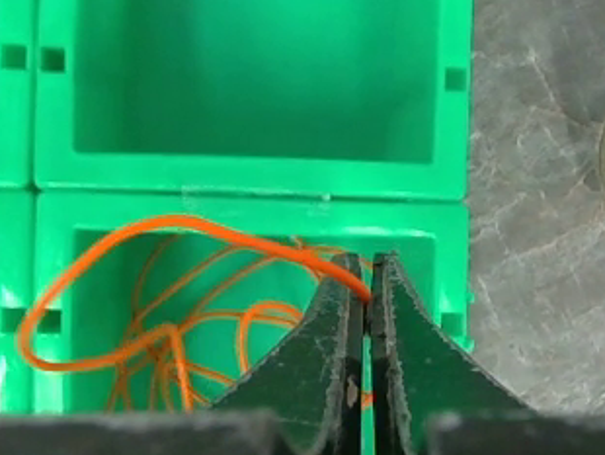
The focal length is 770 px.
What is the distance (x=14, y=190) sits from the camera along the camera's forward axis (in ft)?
0.694

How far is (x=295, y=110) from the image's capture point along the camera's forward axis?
0.953 ft

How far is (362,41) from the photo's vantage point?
28.9 centimetres

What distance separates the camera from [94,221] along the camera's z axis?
0.696 ft

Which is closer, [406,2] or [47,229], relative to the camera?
[47,229]

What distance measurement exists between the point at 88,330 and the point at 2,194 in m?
0.047

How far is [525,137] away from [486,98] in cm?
2.2

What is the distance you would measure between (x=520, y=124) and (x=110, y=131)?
15.5cm

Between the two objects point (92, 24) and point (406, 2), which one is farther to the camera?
point (406, 2)

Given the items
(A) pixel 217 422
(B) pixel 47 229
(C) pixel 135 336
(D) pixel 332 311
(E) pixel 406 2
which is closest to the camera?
(A) pixel 217 422

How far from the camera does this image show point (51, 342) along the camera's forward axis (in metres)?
0.213

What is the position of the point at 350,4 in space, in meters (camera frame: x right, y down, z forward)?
(0.018, -0.085, 0.288)

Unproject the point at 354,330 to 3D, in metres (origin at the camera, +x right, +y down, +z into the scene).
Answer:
(0.007, 0.014, 0.107)

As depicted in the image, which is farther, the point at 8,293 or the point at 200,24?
the point at 200,24

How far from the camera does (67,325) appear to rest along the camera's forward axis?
0.213m

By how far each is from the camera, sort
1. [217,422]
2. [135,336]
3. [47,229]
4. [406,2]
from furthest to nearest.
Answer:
[135,336] > [406,2] > [47,229] > [217,422]

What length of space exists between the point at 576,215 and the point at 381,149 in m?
0.085

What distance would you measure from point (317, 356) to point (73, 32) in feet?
0.479

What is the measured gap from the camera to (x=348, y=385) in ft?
0.298

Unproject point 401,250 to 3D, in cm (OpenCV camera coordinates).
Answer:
(3.1, 0.7, 23.5)

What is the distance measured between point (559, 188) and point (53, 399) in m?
0.199

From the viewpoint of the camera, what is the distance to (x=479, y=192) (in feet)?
0.976

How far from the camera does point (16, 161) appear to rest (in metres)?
0.210
